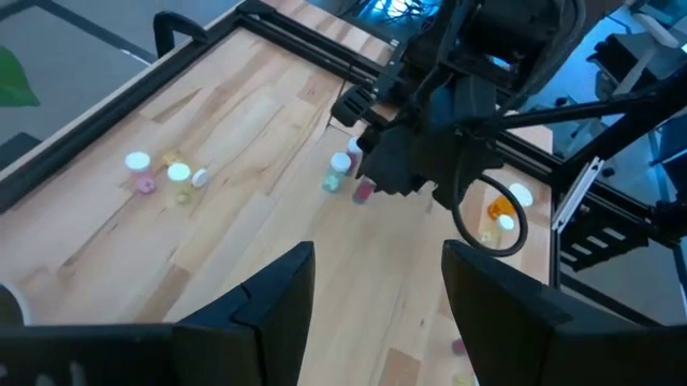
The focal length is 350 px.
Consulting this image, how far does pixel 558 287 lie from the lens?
1.905 feet

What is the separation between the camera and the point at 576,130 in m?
2.306

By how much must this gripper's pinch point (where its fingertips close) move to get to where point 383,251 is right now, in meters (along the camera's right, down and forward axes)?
(0.040, 0.056, 0.362)

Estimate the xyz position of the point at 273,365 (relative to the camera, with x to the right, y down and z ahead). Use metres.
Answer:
(-0.014, 0.032, 0.066)

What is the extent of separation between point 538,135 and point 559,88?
194.5 cm

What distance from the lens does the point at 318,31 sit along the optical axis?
0.762 metres

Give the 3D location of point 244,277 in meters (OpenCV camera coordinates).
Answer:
(-0.119, 0.094, 0.401)

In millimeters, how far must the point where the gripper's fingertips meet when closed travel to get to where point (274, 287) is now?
44

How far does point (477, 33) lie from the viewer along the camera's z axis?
0.265 meters

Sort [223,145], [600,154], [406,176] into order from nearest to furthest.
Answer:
[406,176], [223,145], [600,154]

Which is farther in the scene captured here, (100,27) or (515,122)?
(100,27)

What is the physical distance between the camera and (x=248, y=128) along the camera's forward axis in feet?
1.879

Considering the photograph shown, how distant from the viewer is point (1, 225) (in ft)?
1.301

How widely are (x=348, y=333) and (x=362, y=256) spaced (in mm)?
100

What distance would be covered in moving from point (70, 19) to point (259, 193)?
1.865m

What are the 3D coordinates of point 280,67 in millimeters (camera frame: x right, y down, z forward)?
(-128, -251, 673)

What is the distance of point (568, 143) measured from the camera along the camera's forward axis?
2.238 m

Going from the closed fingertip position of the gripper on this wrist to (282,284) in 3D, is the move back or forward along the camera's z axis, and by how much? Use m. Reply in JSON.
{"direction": "back", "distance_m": 0.034}

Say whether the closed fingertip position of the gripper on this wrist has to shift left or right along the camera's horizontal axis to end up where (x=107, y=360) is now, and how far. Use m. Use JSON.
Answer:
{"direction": "left", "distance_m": 0.036}

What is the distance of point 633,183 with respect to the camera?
2317 mm

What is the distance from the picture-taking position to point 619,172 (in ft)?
7.674

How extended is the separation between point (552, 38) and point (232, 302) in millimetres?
290

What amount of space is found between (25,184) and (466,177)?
1.668 feet

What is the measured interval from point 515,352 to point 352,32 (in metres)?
0.841

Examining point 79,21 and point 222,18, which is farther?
point 79,21

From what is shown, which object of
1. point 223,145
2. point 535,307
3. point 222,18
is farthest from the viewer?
point 222,18
